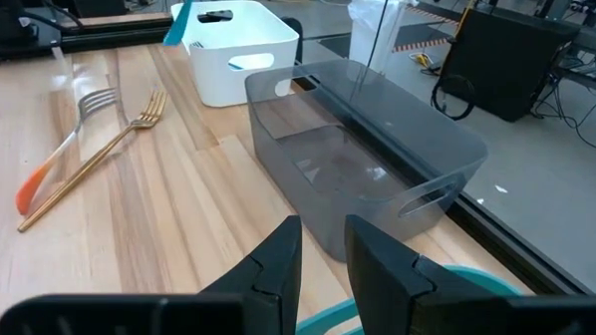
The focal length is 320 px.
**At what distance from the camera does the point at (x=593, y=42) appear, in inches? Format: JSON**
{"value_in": 70.5}

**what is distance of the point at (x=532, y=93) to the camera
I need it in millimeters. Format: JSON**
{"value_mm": 1825}

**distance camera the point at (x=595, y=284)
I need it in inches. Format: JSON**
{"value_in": 45.9}

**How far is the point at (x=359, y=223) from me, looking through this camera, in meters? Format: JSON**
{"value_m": 0.099}

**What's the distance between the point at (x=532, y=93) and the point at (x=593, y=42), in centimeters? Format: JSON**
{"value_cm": 41.1}

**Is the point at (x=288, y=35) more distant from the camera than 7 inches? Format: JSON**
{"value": true}

